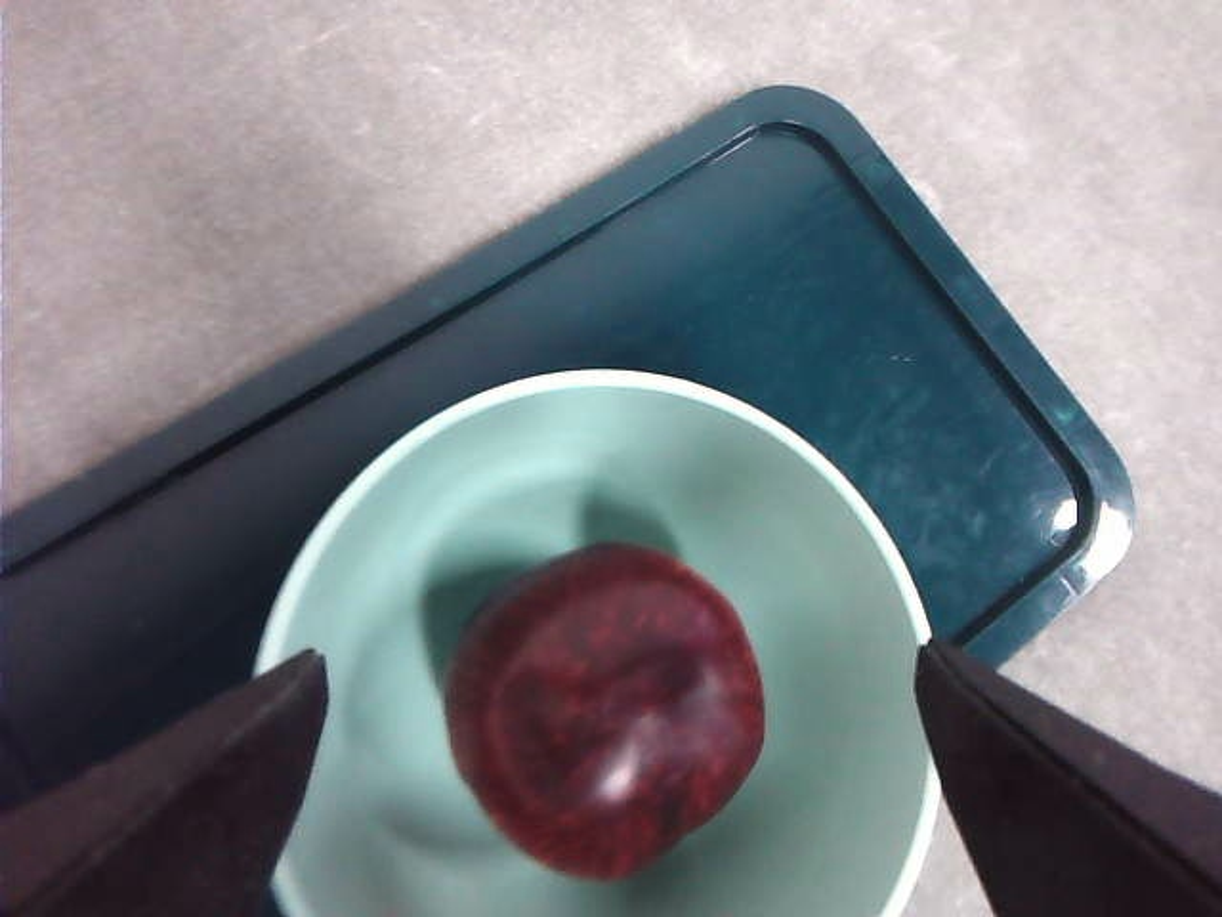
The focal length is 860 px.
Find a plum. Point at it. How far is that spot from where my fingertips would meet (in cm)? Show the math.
Where the fingertips would meet: at (632, 668), depth ≈ 12.3 cm
Plum: at (606, 713), depth ≈ 15.1 cm
Ahead = object depth - fingertip depth = 15.1 - 12.3 = 2.8 cm
Right of the fingertips ≈ -0.4 cm
Down from the fingertips ≈ 1.5 cm
Straight-line distance = sqrt(ahead^2 + right^2 + down^2) = sqrt(2.8^2 + (-0.4)^2 + 1.5^2) = 3.2 cm
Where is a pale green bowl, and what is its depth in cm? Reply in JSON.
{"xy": [802, 554], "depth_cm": 18.0}
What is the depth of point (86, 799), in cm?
8.3
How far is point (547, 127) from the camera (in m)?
0.243
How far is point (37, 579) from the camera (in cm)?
19.2
